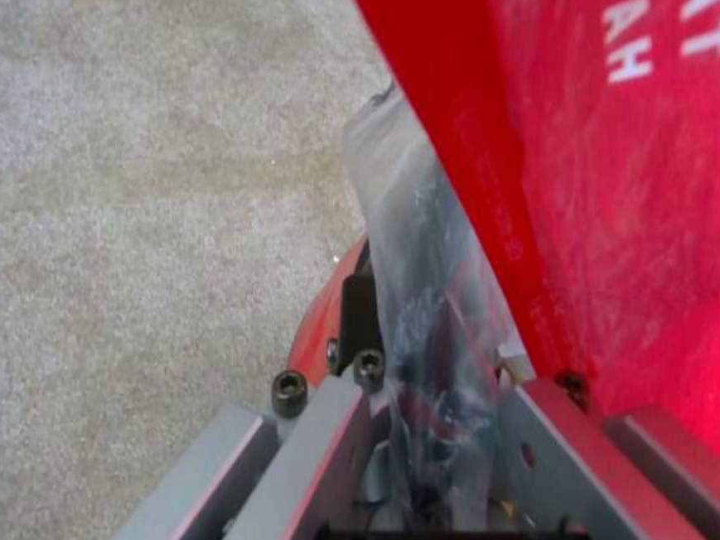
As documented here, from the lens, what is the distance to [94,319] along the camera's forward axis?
0.367 m

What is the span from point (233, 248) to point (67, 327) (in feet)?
0.530

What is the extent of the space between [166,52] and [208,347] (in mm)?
335

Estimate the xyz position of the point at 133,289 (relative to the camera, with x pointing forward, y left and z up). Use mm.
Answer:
(392, 219, -14)

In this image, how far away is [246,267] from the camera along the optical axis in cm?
45.0

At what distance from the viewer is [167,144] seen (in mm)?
481

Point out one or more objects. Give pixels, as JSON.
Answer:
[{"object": "wrapper", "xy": [629, 177]}]

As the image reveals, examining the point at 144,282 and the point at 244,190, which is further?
the point at 244,190

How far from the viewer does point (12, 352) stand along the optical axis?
333mm

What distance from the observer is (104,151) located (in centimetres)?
44.5

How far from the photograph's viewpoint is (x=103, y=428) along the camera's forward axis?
0.334 meters

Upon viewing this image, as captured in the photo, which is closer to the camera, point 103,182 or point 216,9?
point 103,182

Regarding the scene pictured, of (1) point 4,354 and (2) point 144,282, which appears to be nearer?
(1) point 4,354

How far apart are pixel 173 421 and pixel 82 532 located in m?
0.084

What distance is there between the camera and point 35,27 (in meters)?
0.482

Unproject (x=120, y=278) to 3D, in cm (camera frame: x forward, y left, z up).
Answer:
(39.2, 23.2, -0.6)

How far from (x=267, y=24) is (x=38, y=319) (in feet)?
1.538

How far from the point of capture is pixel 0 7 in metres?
0.475
